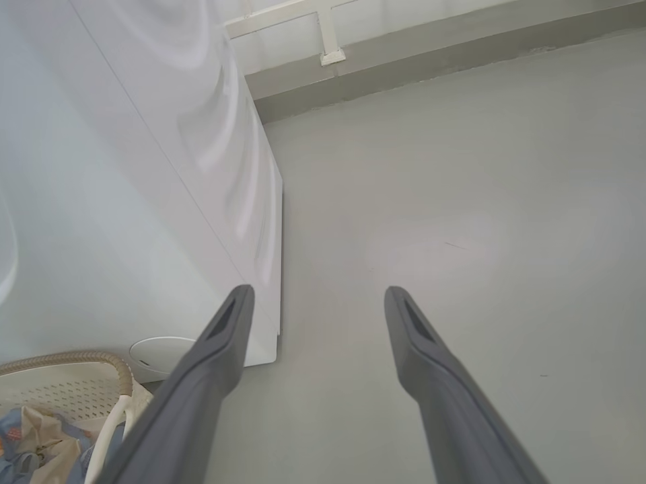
Operator: In terms of depth, which comes first from the camera: the spot at (x=369, y=124) or the spot at (x=160, y=411)?
Robot: the spot at (x=160, y=411)
Operator: In terms of depth, which comes first from the camera: the spot at (x=75, y=60) or the spot at (x=517, y=265)?
Robot: the spot at (x=75, y=60)
Operator: In terms of depth, which comes first from the camera: the spot at (x=247, y=126) or the spot at (x=544, y=403)?
Robot: the spot at (x=544, y=403)
Operator: Please tell me the depth of the spot at (x=640, y=95) as seen from the camera. Roughly is fine.
Robot: approximately 71 cm
